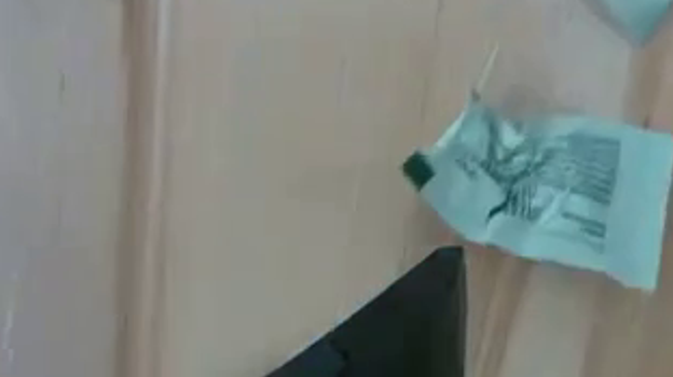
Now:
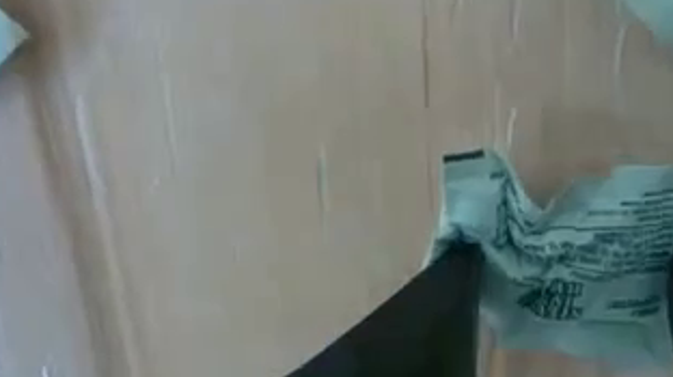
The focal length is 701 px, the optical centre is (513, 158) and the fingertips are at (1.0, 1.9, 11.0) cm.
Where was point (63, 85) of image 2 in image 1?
out of view
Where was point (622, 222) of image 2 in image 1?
[570, 157]
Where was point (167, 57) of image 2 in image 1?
out of view
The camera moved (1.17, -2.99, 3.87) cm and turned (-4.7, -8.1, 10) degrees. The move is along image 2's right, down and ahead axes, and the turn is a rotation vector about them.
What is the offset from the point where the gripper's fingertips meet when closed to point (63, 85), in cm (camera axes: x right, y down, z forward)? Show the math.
Match in image 1: out of view, so can't triangulate
Depth by eye ≈ 10.9 cm
Right of the camera = (x − centre x) × depth ÷ focal length = (63 − 513) × 10.9 ÷ 701 = -7.0 cm
Down from the camera = (y − centre y) × depth ÷ focal length = (85 − 158) × 10.9 ÷ 701 = -1.1 cm
Offset = (right, down, depth) − fingertips = (-7.0, -1.1, 10.9) − (1.0, 1.9, 11.0) = (-8.0, -3.0, -0.1) cm
Between the fingers? no
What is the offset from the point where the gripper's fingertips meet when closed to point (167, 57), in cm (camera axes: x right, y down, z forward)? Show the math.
Match in image 1: out of view, so can't triangulate
Depth by eye ≈ 10.7 cm
Right of the camera = (x − centre x) × depth ÷ focal length = (167 − 513) × 10.7 ÷ 701 = -5.3 cm
Down from the camera = (y − centre y) × depth ÷ focal length = (57 − 158) × 10.7 ÷ 701 = -1.5 cm
Offset = (right, down, depth) − fingertips = (-5.3, -1.5, 10.7) − (1.0, 1.9, 11.0) = (-6.3, -3.4, -0.3) cm
Between the fingers? no
